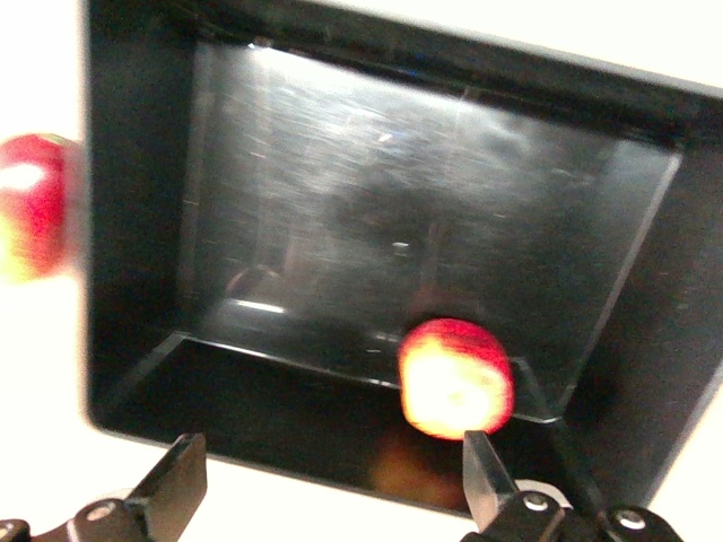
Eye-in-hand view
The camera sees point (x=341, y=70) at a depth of 10.4 in.
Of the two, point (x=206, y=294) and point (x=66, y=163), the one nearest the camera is point (x=66, y=163).
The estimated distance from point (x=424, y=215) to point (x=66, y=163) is 8.9 in.
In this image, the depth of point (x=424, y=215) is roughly 11.4 in.
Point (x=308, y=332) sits 12.8 in from the camera.
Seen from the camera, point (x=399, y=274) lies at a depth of 12.0 in.
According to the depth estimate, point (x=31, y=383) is 14.3 in from the camera.
